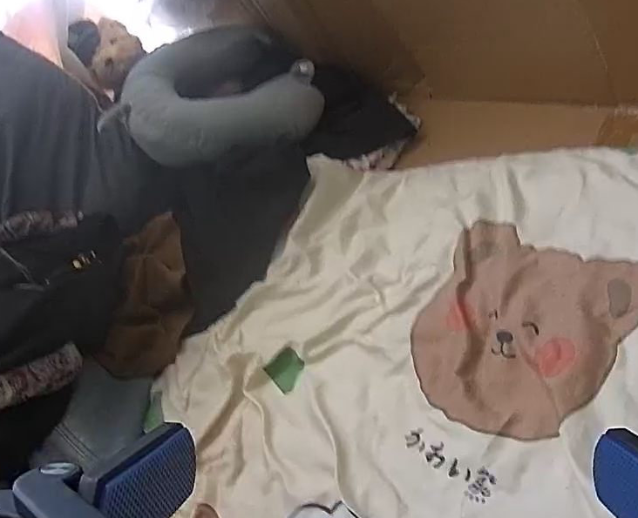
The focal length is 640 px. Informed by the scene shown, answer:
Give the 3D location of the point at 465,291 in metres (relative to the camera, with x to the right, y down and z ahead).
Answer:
(0.129, 0.028, 0.565)

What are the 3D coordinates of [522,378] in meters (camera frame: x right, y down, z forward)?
(0.153, 0.091, 0.473)

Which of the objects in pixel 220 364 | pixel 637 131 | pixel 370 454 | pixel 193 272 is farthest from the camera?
pixel 193 272

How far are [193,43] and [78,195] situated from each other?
28.3 cm

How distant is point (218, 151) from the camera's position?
2.612 ft

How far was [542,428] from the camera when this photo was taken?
0.434 meters

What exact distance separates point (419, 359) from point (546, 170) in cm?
22.7

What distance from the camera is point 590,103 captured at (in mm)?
665

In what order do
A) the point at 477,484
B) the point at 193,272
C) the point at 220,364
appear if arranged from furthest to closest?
the point at 193,272, the point at 220,364, the point at 477,484

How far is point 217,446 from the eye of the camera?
0.629m

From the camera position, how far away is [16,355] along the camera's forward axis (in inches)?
25.49

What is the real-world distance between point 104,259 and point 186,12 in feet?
1.328

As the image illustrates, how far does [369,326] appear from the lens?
0.610m

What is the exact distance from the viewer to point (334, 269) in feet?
2.275

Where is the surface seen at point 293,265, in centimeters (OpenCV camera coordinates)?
(-2.8, 0.7, 72.3)

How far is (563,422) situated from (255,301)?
38.7cm

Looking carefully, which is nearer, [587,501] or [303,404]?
[587,501]

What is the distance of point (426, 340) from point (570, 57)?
1.131 ft

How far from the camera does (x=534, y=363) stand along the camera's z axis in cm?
47.4

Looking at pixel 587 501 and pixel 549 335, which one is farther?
pixel 549 335

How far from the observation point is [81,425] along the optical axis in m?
0.675

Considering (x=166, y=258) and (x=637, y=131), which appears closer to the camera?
(x=637, y=131)

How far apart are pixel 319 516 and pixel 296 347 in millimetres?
189
